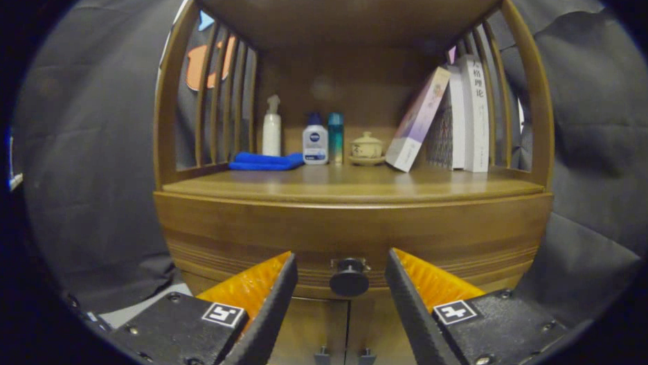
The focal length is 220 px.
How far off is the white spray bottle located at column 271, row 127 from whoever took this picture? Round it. roughly 53 cm
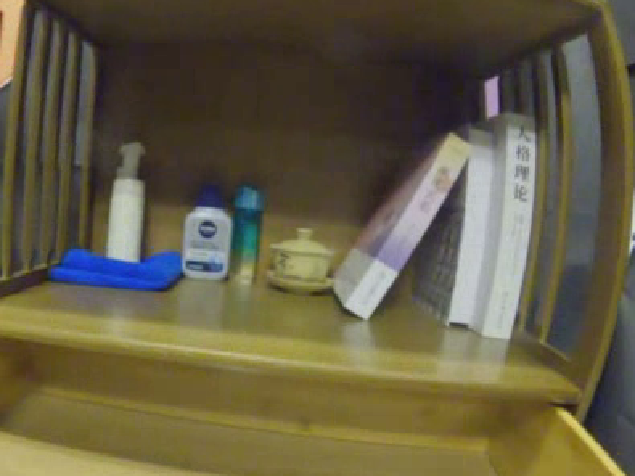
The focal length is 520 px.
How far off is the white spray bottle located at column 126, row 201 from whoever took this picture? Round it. roughly 64 cm
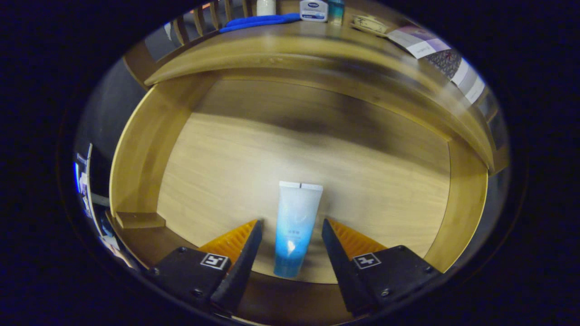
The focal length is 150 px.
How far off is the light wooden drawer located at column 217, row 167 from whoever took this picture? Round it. roughly 17 cm
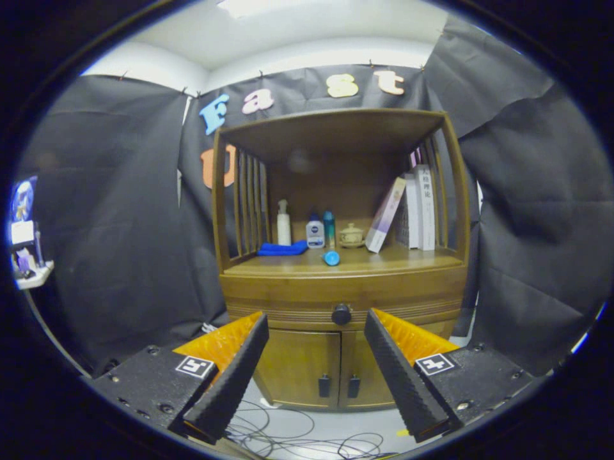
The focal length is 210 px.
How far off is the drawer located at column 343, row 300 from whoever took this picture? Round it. roughly 38 cm
